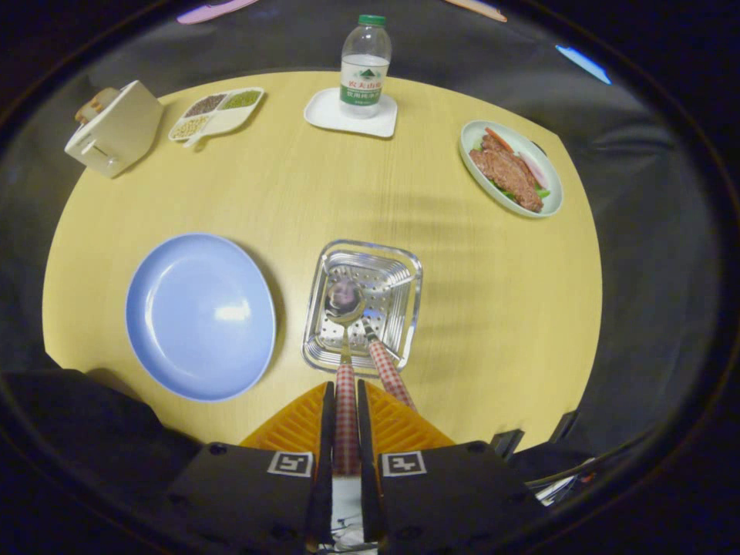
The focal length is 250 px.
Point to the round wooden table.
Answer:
(500,309)

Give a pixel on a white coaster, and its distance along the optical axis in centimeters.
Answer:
(325,112), 30.8 centimeters

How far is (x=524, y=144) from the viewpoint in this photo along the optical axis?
12.87 inches

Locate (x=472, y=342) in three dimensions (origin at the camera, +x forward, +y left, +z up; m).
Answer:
(0.271, -0.122, -0.086)

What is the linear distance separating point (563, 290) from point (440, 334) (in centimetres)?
22.5

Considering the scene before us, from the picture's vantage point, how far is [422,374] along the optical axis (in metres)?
0.259

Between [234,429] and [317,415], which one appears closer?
[317,415]

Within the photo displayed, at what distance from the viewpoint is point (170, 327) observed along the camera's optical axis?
23.0 centimetres

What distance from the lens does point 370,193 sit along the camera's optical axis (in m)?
0.294

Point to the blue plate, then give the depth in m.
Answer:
(201, 315), 0.240 m

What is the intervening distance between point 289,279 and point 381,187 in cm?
16.9

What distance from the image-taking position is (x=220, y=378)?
0.735 feet

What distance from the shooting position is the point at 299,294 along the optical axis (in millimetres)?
263

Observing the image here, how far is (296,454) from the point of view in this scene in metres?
0.061

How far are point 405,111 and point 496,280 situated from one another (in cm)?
34.1

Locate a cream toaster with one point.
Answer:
(114, 130)

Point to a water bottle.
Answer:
[364,65]

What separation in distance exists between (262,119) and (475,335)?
473 millimetres

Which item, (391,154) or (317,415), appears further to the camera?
(391,154)

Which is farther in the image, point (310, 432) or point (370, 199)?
point (370, 199)

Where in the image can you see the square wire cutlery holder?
(412,267)

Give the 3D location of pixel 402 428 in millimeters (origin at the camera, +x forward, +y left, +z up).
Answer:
(86, -15, -71)

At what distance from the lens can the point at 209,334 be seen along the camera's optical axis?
9.35 inches
